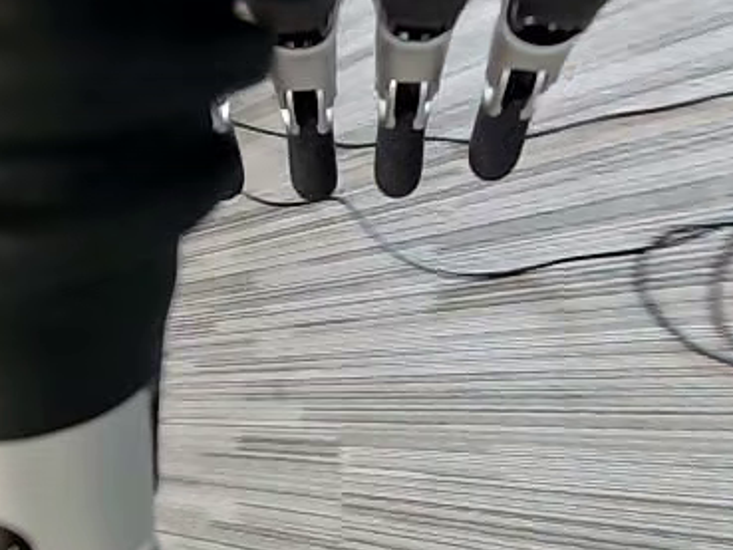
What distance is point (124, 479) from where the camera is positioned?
0.066 m

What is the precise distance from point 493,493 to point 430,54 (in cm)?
60.1

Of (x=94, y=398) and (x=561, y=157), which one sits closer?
(x=94, y=398)

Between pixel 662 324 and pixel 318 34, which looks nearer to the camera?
pixel 318 34

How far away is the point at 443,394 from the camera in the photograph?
703 mm

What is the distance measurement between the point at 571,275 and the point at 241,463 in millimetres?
494

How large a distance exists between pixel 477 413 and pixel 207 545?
0.451 metres

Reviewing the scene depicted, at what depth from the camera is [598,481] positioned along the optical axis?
1.992 ft

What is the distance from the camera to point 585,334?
2.087 ft

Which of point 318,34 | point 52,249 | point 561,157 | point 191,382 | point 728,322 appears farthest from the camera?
point 191,382

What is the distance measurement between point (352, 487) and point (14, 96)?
75.2 cm

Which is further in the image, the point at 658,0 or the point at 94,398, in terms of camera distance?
the point at 658,0

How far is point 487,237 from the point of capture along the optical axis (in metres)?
0.706

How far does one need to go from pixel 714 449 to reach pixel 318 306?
17.49 inches

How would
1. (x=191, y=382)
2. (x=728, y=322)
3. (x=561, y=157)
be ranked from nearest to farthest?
1. (x=728, y=322)
2. (x=561, y=157)
3. (x=191, y=382)

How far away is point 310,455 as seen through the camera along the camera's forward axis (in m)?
0.782

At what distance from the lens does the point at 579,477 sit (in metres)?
0.618

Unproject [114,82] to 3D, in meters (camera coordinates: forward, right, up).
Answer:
(0.046, -0.019, 0.014)

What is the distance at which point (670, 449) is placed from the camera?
58.3 centimetres

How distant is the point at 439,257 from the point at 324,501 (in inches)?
13.11

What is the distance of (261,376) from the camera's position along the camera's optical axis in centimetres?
84.5

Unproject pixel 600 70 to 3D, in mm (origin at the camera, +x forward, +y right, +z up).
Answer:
(670, 229, 200)

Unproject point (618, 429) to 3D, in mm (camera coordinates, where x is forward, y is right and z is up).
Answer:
(607, 232, -146)
